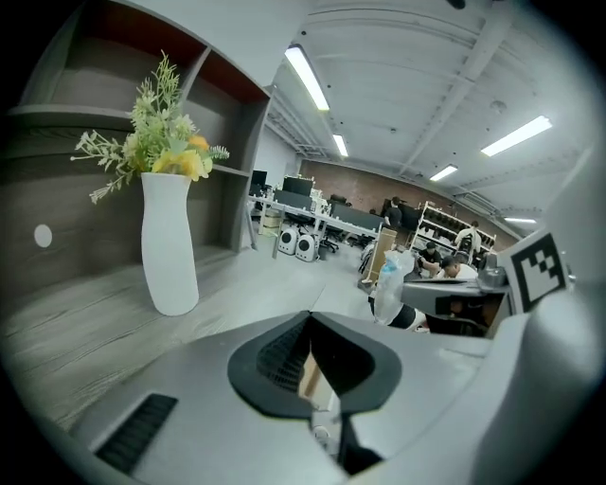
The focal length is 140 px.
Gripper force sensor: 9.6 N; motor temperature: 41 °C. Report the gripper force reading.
The gripper force reading is 9.6 N.
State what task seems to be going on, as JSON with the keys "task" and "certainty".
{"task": "unclear; possibly arranging or handling a vase of flowers by a shelving unit", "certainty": "low"}
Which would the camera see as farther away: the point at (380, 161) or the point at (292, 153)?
That's the point at (292, 153).
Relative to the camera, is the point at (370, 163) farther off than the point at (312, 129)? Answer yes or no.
Yes.
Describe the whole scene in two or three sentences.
A tall white vase holding yellow flowers and greenery stands on a grey wood-look surface in front of a shelving unit. Behind it is a large room with desks, monitors, a few people, a brick-coloured wall and bright strip lights on a white ceiling. Parts of the gripper fill the bottom of the view, and a black-and-white square marker is on the right.
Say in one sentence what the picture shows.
A fisheye view past a gripper shows a white vase of yellow and green flowers beside a grey shelving unit, with a busy office or workshop behind.
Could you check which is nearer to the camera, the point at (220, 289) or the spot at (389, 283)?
I'd say the spot at (389, 283).
